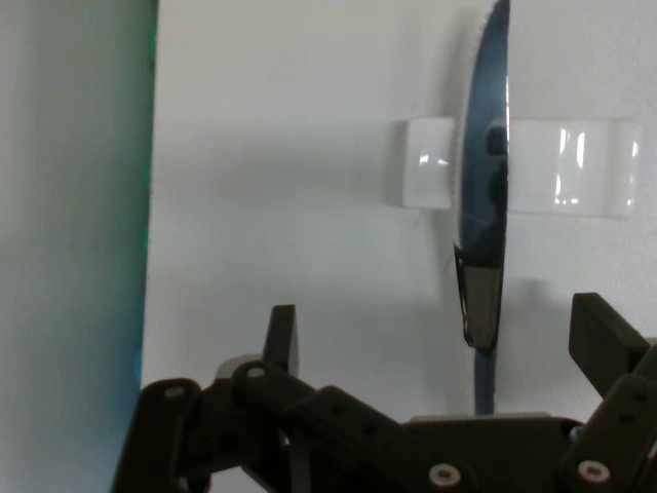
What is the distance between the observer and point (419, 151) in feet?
0.727

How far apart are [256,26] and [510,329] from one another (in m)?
0.154

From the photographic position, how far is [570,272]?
22.7 cm

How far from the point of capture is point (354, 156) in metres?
0.243

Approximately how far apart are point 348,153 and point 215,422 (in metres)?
0.139

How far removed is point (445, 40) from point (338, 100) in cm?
4.5

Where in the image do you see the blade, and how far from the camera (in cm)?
(488, 185), 20.4 cm

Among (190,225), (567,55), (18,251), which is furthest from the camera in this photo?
(18,251)

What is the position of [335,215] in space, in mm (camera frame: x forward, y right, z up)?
(246, 2, 12)

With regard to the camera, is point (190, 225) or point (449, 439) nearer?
point (449, 439)

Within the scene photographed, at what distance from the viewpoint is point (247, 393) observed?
128mm

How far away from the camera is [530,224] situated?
9.03 inches

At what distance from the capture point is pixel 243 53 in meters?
0.250

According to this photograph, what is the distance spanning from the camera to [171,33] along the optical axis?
0.842ft

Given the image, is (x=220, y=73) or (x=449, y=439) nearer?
(x=449, y=439)

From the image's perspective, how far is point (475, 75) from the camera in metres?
0.203

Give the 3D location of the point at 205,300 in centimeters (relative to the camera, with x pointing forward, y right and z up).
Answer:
(26.0, -5.2, -2.3)
